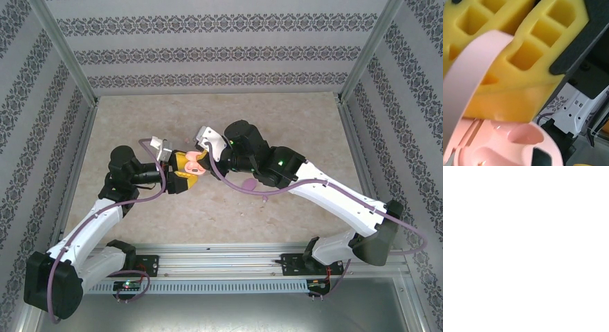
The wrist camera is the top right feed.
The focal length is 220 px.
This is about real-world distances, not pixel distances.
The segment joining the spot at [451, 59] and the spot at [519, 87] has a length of 2.9 cm.
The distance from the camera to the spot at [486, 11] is 8.9 cm.
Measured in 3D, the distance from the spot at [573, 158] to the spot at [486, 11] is 68.1 cm.
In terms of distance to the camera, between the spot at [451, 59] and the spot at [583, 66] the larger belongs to the spot at [583, 66].
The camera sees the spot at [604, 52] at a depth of 12.9 cm.
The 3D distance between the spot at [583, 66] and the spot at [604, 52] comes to 1.4 cm.
